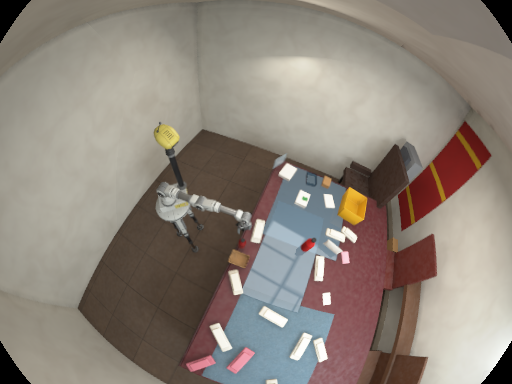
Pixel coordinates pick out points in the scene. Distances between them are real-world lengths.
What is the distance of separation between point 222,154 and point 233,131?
0.542 meters

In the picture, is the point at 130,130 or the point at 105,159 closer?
the point at 105,159

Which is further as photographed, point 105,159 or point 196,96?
point 196,96

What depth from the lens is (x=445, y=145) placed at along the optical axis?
1589 millimetres

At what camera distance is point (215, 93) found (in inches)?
109.43

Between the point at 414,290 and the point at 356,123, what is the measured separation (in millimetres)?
2478

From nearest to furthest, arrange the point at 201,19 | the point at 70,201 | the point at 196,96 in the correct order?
1. the point at 70,201
2. the point at 201,19
3. the point at 196,96

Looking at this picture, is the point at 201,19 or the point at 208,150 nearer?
the point at 201,19

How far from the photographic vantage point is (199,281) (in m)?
1.985

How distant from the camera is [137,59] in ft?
4.408

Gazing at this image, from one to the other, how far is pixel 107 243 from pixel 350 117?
4102 millimetres

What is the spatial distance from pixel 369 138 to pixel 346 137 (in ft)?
1.266

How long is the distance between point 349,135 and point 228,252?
251.3 centimetres

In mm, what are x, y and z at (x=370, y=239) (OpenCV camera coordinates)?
(1352, 561, 1756)

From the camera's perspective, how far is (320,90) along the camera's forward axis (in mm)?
2118

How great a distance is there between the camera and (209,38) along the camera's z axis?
1.954 meters

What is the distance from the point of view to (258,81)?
7.739 ft

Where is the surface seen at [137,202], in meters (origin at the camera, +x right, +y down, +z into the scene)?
(-1.928, 0.171, 2.459)

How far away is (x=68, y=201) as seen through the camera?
118.1cm

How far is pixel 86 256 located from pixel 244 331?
228.7cm

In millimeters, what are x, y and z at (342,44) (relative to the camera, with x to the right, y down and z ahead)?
(1067, -1819, 1481)

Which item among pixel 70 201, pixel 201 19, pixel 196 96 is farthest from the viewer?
pixel 196 96

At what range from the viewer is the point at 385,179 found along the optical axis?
200.7 centimetres
